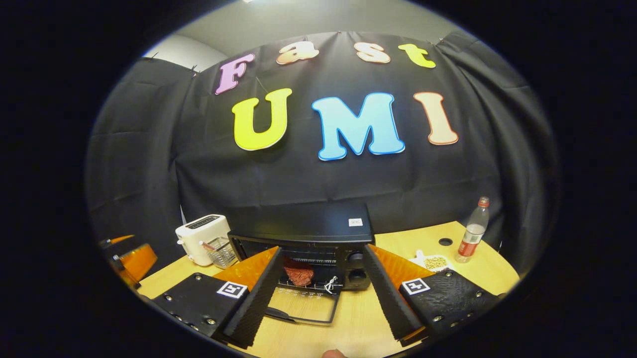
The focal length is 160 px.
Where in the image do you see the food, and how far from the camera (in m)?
[298, 275], 0.297 m

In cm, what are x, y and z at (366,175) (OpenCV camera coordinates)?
(17.2, -2.8, 58.5)

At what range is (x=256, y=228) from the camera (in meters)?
0.336

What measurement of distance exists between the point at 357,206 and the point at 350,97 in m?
0.494

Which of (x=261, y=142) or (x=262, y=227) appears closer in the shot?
(x=262, y=227)

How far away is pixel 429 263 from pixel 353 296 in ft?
0.710

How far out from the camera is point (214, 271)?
0.365 meters

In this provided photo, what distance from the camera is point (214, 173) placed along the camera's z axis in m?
0.679

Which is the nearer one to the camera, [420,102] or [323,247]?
[323,247]

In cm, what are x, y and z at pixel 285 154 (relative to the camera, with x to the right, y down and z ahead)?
(-14.2, -12.9, 63.5)

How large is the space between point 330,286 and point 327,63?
950 millimetres

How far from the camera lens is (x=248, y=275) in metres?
0.084

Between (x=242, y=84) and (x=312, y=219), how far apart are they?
840 millimetres

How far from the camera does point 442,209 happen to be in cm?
51.9

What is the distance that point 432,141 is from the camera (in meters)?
0.517

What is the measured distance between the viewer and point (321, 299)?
25.8 centimetres

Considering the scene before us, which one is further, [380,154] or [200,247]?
[380,154]

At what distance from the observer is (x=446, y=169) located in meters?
0.510
